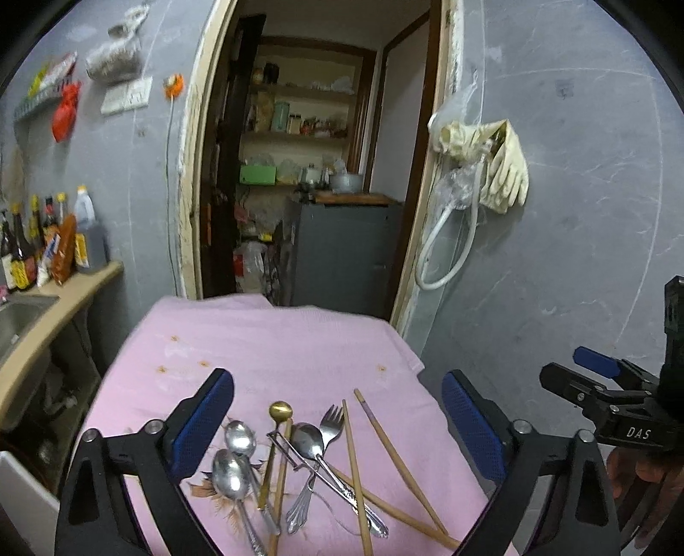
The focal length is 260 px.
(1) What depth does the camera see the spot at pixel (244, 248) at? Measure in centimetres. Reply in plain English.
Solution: The distance from the camera to the spot at pixel (244, 248) is 160.1 centimetres.
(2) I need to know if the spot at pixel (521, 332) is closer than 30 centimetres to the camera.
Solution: no
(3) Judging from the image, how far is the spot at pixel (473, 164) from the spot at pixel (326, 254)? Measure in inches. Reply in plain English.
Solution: The straight-line distance between the spot at pixel (473, 164) and the spot at pixel (326, 254) is 28.0 inches.
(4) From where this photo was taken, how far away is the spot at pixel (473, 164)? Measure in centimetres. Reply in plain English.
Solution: From the viewpoint of this photo, the spot at pixel (473, 164) is 54.6 centimetres away.
